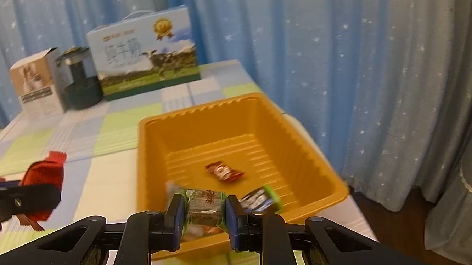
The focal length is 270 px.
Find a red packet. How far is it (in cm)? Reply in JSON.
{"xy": [44, 176], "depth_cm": 16.4}
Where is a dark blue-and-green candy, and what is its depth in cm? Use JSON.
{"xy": [260, 198], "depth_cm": 31.1}
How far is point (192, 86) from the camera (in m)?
0.690
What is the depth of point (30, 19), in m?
0.893
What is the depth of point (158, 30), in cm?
63.8
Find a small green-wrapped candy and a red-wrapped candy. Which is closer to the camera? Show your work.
Small green-wrapped candy: pixel (205, 208), depth ≈ 13.5 cm
Red-wrapped candy: pixel (224, 172), depth ≈ 37.1 cm
Comparison: 13.5 < 37.1
Answer: small green-wrapped candy
